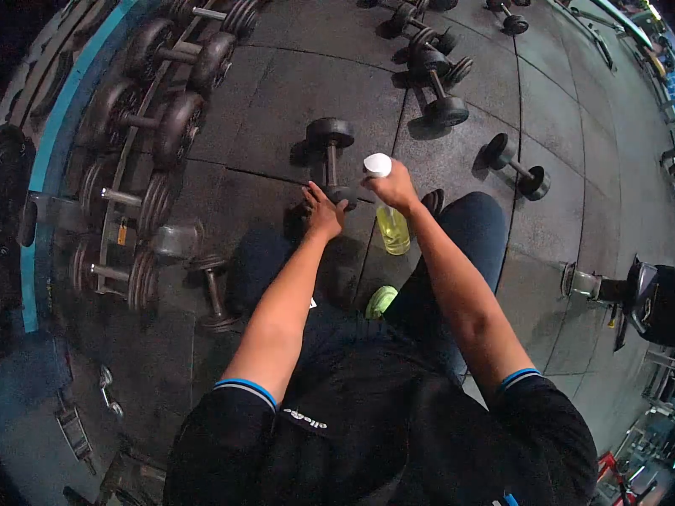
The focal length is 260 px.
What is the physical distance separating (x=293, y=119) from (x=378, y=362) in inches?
28.70

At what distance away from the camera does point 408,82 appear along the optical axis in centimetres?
75.0

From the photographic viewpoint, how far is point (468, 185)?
2.561ft

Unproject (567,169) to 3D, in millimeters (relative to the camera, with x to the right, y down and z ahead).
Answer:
(1061, -394, 803)

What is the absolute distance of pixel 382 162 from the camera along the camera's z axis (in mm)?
475

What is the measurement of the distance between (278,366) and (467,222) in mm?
444

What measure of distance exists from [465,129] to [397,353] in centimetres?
80.7

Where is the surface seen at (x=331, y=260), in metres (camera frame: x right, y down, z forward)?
(-0.015, 0.019, 0.693)

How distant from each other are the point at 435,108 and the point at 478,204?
0.49m

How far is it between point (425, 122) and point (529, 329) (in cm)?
92.1

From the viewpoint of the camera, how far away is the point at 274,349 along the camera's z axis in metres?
0.30

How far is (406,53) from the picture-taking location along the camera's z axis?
71.8 centimetres

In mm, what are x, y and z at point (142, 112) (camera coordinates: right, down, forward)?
(-558, -402, 504)

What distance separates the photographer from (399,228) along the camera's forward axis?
0.64 m

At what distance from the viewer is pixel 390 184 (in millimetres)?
469

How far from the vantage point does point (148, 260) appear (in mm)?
494

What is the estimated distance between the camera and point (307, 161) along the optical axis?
0.76m
